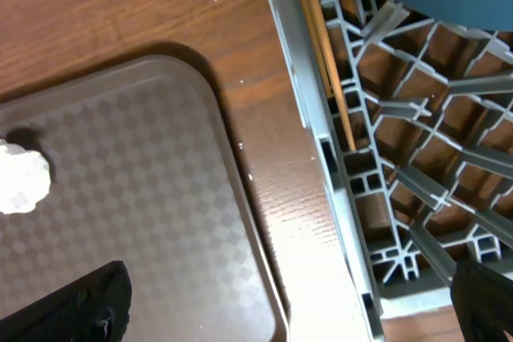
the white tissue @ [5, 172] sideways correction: Left: 23cm
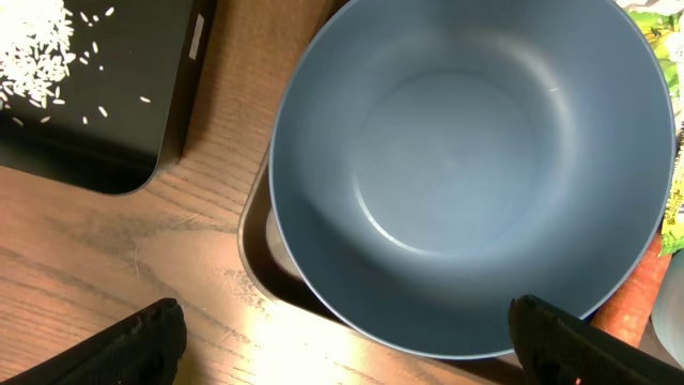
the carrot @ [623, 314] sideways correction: Right: 18cm
